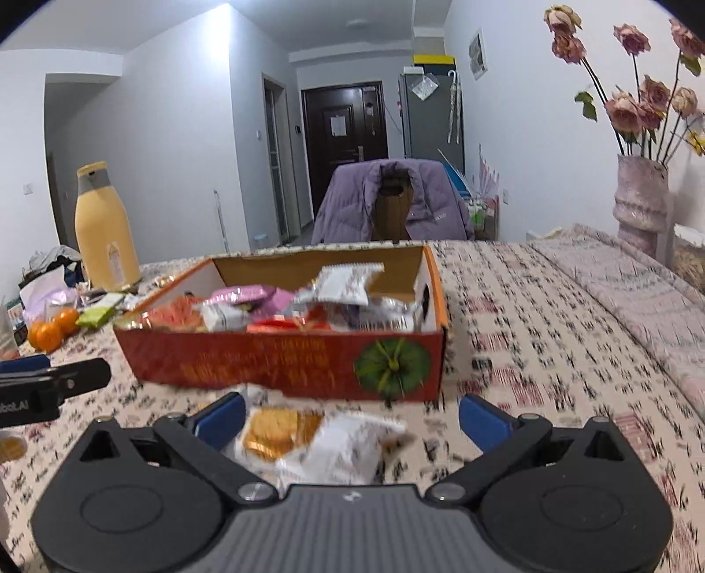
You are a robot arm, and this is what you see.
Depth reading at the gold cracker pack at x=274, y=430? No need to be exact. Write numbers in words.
Twenty-two centimetres
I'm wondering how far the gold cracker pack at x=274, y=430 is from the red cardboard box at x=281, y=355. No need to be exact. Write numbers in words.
Six centimetres
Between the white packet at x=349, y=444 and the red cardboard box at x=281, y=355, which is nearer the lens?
The white packet
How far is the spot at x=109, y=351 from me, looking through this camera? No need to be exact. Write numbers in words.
Thirty-seven centimetres
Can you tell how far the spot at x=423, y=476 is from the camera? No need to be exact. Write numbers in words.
Nineteen centimetres
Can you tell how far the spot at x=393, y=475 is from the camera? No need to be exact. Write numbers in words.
Twenty centimetres
